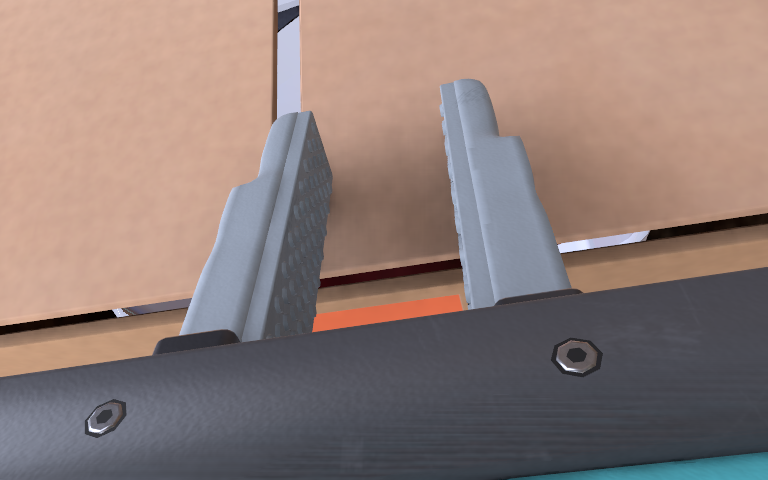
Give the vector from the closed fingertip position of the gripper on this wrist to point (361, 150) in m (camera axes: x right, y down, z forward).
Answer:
(-0.006, 0.002, 0.014)

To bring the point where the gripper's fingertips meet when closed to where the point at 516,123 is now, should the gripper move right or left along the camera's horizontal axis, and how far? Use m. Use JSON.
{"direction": "right", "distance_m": 0.035}

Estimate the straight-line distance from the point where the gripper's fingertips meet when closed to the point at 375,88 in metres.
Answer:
0.028

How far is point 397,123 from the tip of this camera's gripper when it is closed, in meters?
0.017

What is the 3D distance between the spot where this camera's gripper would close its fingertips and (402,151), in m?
0.013

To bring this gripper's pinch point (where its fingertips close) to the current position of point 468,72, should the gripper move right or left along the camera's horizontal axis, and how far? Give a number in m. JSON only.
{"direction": "right", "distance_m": 0.024}

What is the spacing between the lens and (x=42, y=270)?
16.9 cm

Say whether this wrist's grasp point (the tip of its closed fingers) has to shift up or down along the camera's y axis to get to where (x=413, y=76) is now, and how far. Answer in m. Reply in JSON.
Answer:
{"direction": "up", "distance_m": 0.020}

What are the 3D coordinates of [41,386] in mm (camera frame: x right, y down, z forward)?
(-41, 17, 72)

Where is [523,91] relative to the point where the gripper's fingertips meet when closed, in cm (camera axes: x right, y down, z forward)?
(3.8, -1.3, 1.2)

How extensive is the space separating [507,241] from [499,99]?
0.080 metres

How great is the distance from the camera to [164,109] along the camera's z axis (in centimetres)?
18.6

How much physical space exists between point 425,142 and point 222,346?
0.337ft

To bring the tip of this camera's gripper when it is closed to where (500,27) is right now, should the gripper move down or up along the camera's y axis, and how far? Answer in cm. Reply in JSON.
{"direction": "up", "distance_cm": 3.4}

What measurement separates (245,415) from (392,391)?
1.5 cm

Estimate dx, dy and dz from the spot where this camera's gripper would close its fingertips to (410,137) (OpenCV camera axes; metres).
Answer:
(0.007, -0.001, 0.013)

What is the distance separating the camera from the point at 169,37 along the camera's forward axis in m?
0.199

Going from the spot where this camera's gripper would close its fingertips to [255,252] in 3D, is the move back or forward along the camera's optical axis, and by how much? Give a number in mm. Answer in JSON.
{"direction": "back", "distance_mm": 45}

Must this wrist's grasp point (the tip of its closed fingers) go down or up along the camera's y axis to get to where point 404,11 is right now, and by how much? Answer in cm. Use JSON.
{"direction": "up", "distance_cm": 4.2}

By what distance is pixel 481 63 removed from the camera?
0.169 metres
